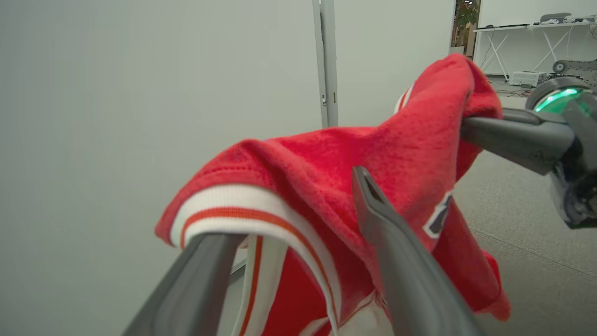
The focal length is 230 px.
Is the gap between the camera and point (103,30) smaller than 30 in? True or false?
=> true
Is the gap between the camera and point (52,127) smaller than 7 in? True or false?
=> false
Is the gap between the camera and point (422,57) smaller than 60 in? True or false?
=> true
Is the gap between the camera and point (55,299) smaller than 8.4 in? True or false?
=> false
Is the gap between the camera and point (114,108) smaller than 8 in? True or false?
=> false
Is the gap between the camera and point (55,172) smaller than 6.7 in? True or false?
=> false
